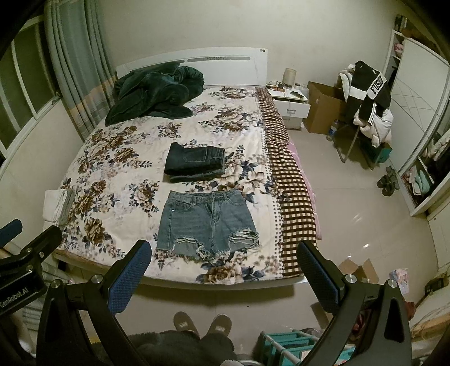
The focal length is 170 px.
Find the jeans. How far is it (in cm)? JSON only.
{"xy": [196, 163], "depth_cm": 91.8}
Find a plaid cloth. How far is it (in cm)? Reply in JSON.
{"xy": [294, 212], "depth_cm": 72.8}
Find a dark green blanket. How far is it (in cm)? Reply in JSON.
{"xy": [158, 90], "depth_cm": 127.5}
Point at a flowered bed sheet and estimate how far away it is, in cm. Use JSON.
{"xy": [119, 182], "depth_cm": 99.8}
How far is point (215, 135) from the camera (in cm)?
121.0
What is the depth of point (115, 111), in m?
1.39
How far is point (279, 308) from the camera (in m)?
0.82
